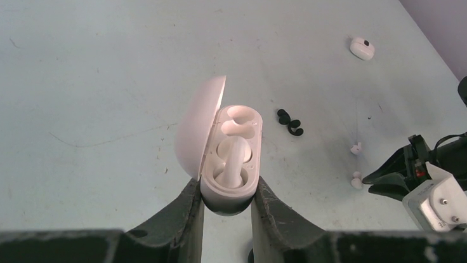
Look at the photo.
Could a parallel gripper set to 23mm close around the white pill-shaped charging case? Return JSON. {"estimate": false}
